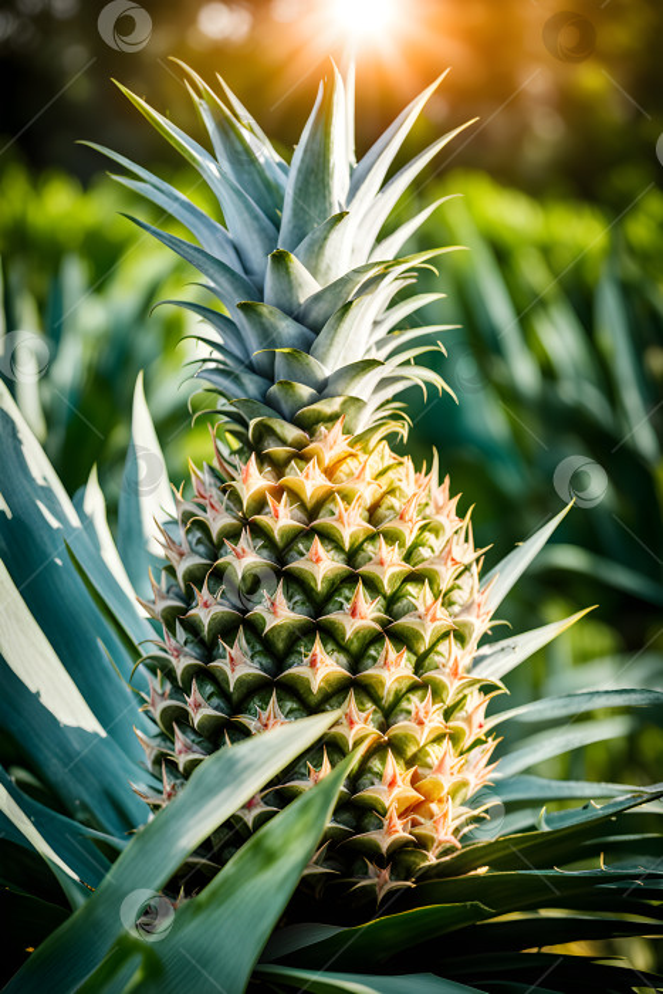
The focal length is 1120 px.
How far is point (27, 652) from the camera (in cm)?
40.8
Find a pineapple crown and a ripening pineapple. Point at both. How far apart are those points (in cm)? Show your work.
Pineapple crown: at (300, 260), depth ≈ 41.5 cm
Ripening pineapple: at (320, 501), depth ≈ 40.8 cm
Difference across the image ≈ 9.0 cm
Depth difference = 41.5 − 40.8 = 0.7 cm
Straight-line distance = √(difference across the image² + depth difference²) = √(9.0² + 0.7²) = 9.0 cm
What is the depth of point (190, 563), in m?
0.411
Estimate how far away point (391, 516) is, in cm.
41.4
